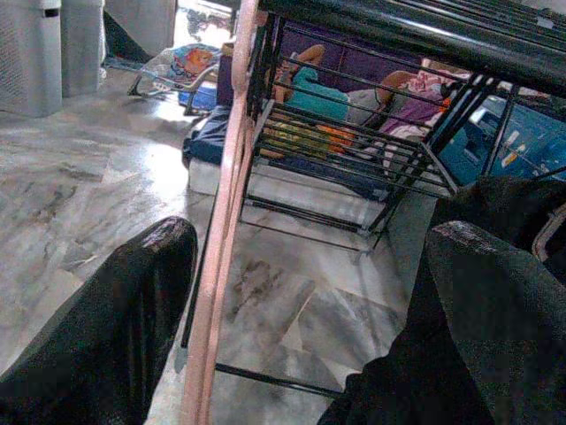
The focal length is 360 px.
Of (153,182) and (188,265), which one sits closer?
(188,265)

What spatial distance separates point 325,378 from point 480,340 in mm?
953

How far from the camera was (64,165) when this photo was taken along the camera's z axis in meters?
1.422

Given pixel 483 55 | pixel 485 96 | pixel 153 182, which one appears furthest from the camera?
pixel 153 182

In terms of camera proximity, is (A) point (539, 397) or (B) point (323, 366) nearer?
(A) point (539, 397)

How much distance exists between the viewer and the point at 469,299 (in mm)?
82

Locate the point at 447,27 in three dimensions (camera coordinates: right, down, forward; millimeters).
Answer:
(80, -88, 175)

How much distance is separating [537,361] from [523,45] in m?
0.173

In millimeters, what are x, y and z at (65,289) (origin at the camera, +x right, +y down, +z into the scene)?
(-578, 216, 952)

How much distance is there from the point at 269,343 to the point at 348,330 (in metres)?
0.259

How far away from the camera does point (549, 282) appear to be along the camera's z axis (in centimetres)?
6.7

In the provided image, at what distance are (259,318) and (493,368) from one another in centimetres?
101.3

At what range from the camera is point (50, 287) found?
94.7 cm

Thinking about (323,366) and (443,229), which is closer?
(443,229)

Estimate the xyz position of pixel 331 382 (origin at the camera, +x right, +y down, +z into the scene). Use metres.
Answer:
(0.124, 0.449, 0.931)

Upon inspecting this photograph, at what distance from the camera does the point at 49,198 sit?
1.234m

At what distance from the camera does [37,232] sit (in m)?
1.091

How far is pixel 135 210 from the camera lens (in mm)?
1306

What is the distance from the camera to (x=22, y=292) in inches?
35.98

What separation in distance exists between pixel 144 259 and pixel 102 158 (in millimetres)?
1659

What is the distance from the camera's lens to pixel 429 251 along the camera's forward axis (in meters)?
0.103

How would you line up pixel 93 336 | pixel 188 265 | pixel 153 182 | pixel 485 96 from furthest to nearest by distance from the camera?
pixel 153 182 > pixel 485 96 > pixel 188 265 > pixel 93 336
